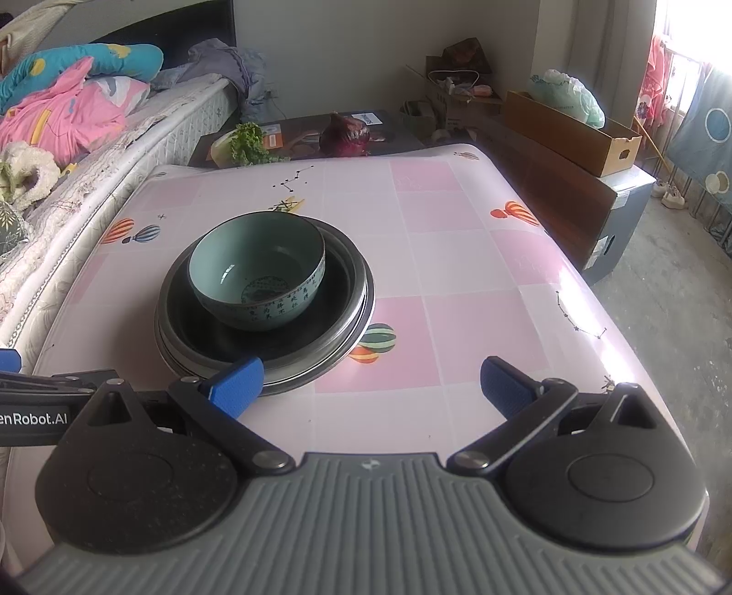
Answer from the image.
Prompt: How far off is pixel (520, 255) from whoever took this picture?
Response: 381 millimeters

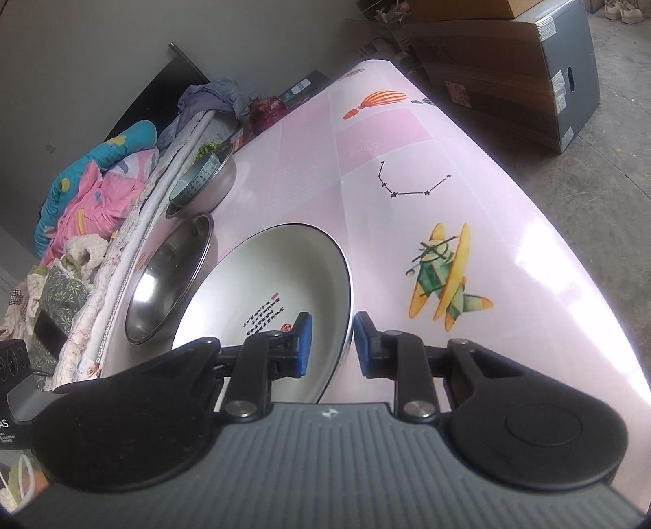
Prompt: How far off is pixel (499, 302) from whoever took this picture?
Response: 148 millimeters

